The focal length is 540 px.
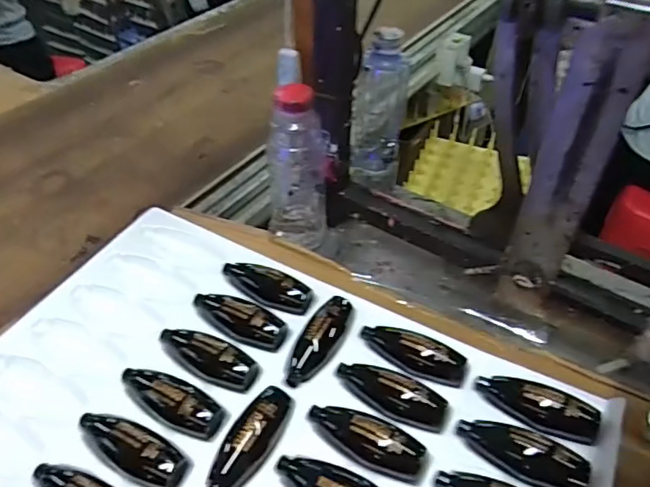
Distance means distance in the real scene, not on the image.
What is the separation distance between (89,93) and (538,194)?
2.818ft

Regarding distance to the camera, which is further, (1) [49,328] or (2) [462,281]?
(2) [462,281]

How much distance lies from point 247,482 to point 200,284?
220 millimetres

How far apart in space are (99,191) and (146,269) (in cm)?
27.7

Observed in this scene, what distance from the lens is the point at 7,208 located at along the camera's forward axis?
79.7cm

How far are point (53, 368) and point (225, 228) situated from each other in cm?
24.8

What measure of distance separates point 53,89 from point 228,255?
65.7 centimetres

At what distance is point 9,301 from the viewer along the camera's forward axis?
668 mm

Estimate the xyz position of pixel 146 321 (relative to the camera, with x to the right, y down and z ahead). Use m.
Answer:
(-0.182, 0.079, 0.552)

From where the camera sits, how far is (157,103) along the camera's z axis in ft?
3.275

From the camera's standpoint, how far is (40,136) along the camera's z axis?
920 mm

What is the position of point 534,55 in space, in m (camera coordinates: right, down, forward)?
(0.190, -0.171, 0.494)

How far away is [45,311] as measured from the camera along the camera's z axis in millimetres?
560

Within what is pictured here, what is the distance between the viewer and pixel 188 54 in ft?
3.772

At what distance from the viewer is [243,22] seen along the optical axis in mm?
1255

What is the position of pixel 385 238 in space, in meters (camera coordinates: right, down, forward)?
(0.076, -0.006, 0.686)

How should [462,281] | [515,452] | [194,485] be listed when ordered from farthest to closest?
[462,281], [515,452], [194,485]

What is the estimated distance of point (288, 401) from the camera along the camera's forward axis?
477 mm

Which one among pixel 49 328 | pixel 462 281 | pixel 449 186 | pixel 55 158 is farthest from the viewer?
pixel 449 186

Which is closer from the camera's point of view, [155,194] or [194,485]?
[194,485]

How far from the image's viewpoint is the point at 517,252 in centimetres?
52.9

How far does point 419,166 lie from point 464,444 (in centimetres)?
72.7

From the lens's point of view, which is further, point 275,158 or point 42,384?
point 275,158
